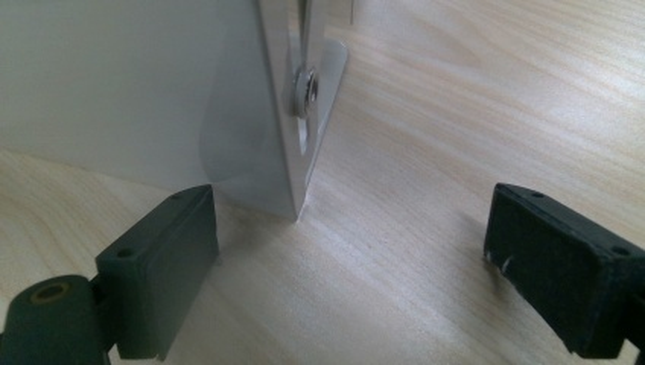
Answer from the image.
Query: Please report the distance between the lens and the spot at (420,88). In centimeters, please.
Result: 14 cm
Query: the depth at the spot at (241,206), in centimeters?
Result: 11 cm
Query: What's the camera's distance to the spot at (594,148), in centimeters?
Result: 12 cm
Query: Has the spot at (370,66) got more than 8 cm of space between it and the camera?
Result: yes
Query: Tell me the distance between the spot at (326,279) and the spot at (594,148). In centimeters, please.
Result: 11 cm
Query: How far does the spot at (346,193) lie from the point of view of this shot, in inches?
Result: 4 in
